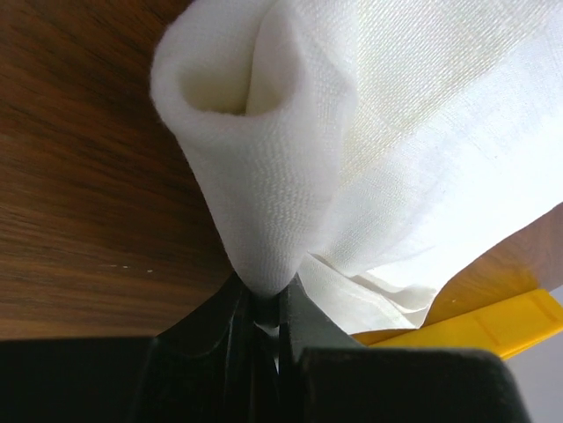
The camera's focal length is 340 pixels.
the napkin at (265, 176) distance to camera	0.086m
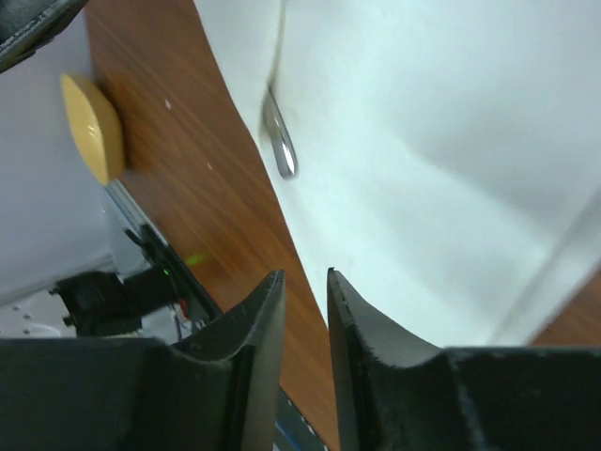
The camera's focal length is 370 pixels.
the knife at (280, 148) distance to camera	0.271m
